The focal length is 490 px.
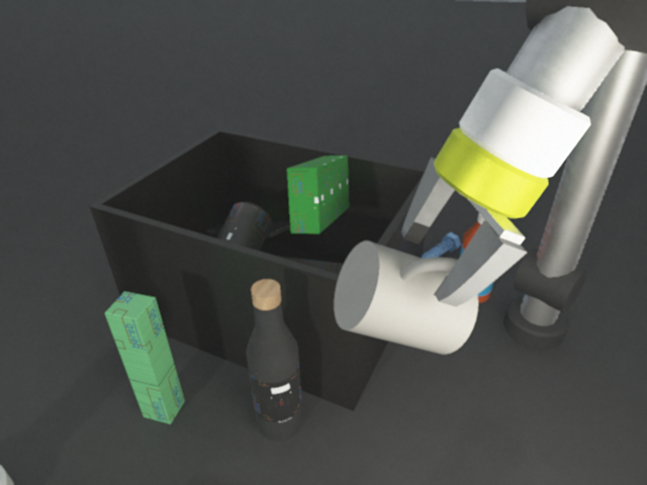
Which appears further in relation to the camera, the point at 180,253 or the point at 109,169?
the point at 109,169

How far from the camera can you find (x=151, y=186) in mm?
753

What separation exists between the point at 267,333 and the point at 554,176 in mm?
944

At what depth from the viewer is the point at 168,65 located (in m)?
2.001

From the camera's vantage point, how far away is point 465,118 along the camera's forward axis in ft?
1.069

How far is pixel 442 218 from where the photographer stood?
1.037 meters

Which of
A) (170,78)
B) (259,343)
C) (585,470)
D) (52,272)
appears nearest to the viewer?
(259,343)

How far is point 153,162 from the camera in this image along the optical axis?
4.177 feet

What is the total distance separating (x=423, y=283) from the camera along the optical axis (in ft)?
1.204

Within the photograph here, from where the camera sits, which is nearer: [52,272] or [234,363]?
[234,363]

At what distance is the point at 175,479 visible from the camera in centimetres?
58.0

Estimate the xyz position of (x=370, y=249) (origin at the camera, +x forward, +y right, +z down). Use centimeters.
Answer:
(37.7, 3.6, 0.5)

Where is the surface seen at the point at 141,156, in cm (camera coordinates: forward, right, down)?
(130.4, -48.9, -23.2)

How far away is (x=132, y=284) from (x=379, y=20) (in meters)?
2.379

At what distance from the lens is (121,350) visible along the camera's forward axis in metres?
0.571

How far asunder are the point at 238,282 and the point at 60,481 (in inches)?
12.37

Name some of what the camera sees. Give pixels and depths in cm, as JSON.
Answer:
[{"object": "bottle", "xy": [273, 366], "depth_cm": 53.8}, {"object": "bolt", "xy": [445, 247], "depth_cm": 91.7}, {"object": "box", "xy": [146, 355], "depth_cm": 56.4}, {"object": "mug", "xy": [400, 299], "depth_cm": 35.7}]

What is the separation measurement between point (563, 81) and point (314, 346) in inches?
16.76
